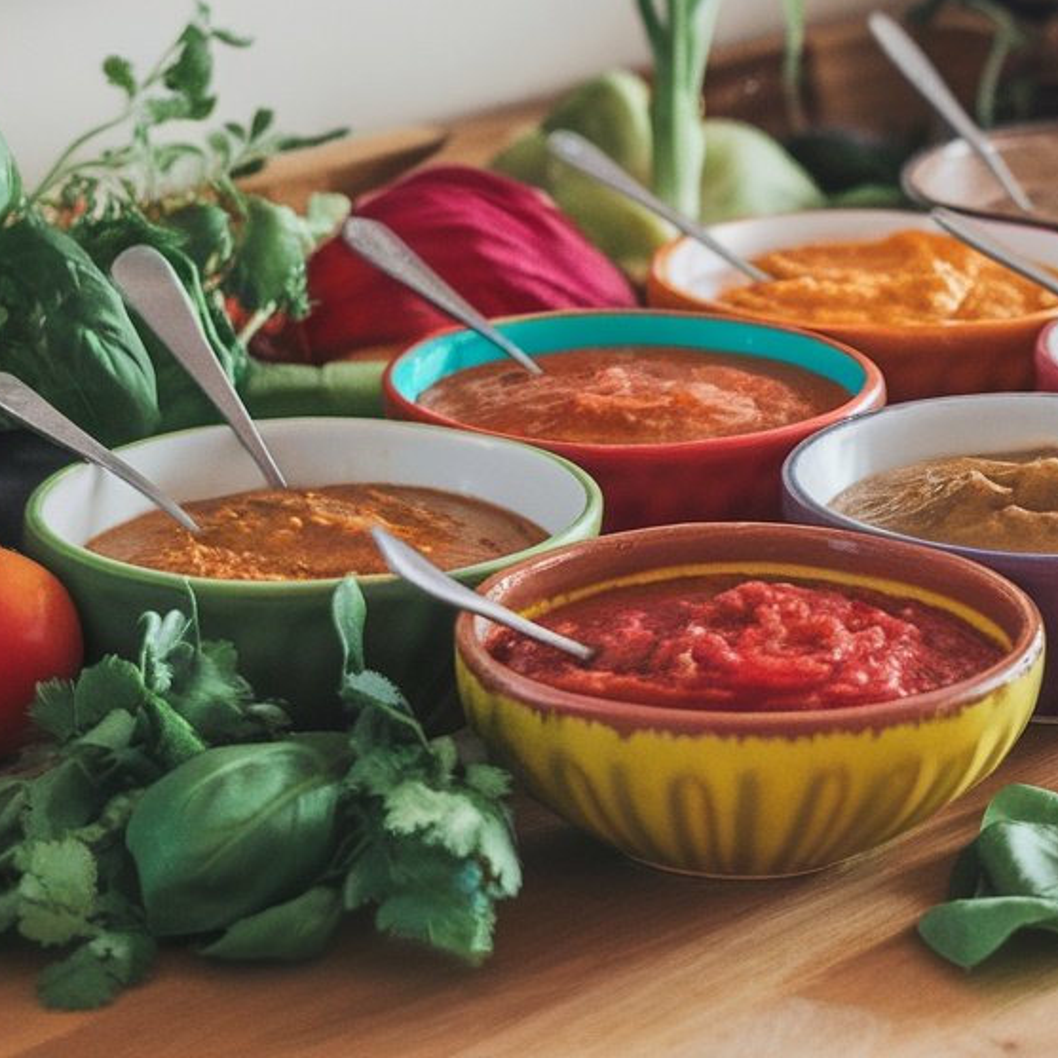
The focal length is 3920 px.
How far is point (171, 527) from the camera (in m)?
1.009
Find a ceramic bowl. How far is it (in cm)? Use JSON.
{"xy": [755, 755], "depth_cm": 89.1}
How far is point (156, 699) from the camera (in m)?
0.919
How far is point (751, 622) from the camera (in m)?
0.944
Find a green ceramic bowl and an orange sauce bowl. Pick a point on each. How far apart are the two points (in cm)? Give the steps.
Green ceramic bowl: pixel (301, 608), depth ≈ 95.0 cm
Orange sauce bowl: pixel (891, 344), depth ≈ 114.6 cm
Gap in the image plane ≈ 15.5 cm
Depth gap = 114.6 − 95.0 = 19.6 cm
Straight-line distance = √(gap in the image plane² + depth gap²) = √(15.5² + 19.6²) = 25.0 cm
